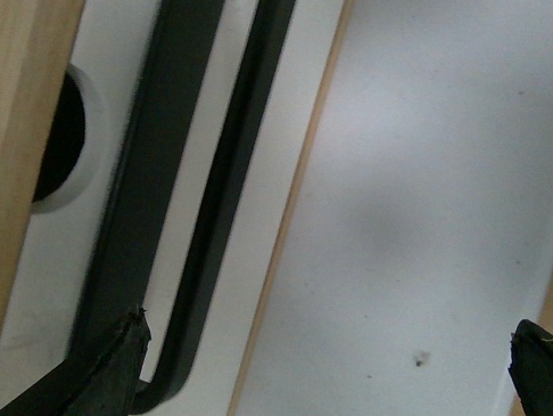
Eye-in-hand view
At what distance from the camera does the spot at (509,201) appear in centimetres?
25.6 centimeters

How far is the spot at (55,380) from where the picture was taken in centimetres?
7.7 centimeters

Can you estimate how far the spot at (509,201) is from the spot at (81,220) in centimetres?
22.7 centimeters

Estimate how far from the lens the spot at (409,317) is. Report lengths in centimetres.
27.2 centimeters

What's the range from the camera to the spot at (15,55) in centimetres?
9.9 centimeters

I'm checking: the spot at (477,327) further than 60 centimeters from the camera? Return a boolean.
false

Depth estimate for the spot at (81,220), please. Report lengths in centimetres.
12.6 centimeters

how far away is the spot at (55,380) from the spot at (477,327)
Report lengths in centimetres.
24.1 centimeters

